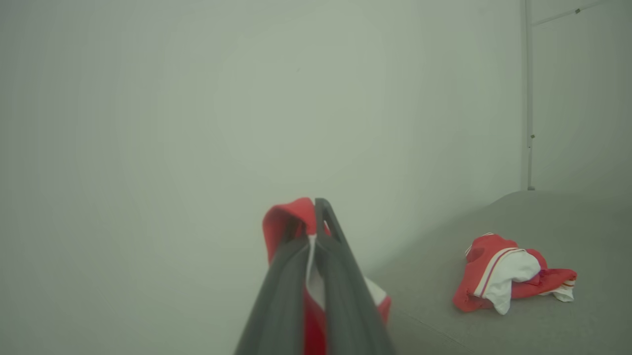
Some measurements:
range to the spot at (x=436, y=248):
74 cm
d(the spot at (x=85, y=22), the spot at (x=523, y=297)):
94 cm
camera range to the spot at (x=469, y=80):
100 cm
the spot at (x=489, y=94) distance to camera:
112 cm
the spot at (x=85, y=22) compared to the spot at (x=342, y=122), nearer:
the spot at (x=85, y=22)
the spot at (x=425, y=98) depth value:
85 cm
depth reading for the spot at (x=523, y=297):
46 cm
